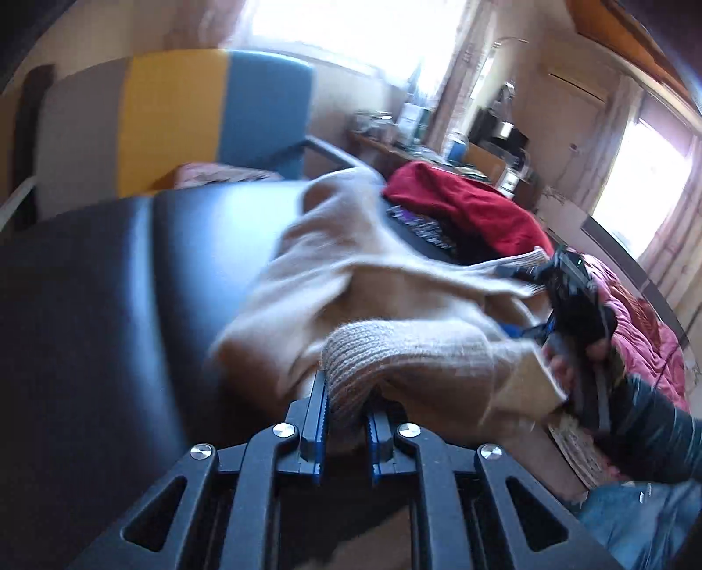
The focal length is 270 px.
**Question:** What's the depth of the point at (155, 218) in this frame?
**Answer:** 12.9 in

**Question:** Does the point at (395, 468) lie farther from the camera than the point at (502, 198)? (Y/N)
**Answer:** N

**Question:** From the camera, how far is the point at (548, 201)?
**Answer:** 82.0 in

**Question:** If you stretched a string from the point at (113, 313) straight to the point at (548, 201), how long would it be?
**Answer:** 125.8 in

